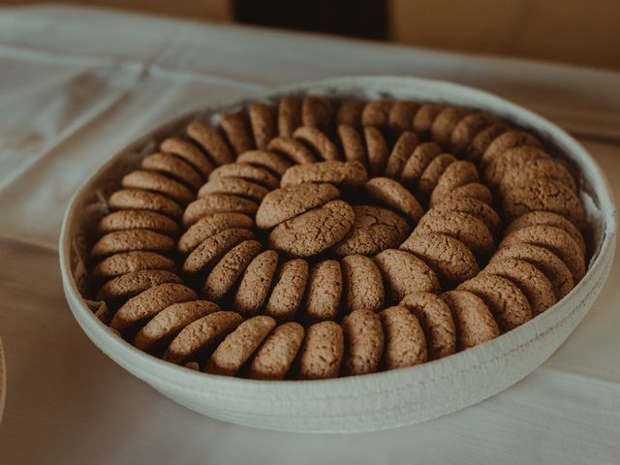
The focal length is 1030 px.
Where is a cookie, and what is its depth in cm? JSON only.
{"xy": [149, 305], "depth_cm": 57.7}
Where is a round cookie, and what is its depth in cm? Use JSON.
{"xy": [293, 202], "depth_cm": 61.5}
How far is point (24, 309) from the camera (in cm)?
65.7
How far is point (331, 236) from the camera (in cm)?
59.9
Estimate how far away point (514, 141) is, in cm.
67.7
